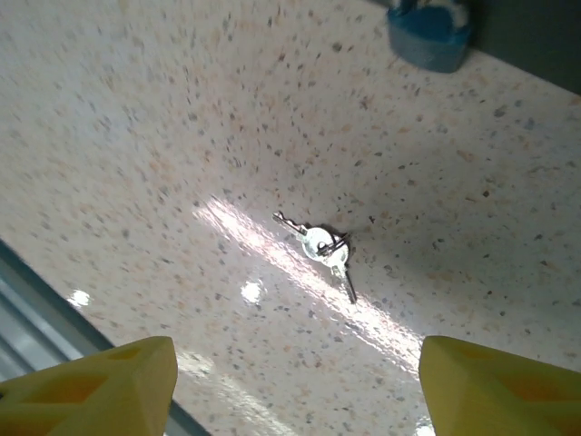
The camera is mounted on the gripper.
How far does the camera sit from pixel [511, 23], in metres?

0.113m

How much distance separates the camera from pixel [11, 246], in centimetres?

22.3cm

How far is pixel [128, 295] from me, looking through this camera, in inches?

7.5in

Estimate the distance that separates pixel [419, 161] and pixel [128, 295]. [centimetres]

16.1cm

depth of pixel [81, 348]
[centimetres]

21.1cm

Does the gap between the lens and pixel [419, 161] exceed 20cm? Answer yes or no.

No

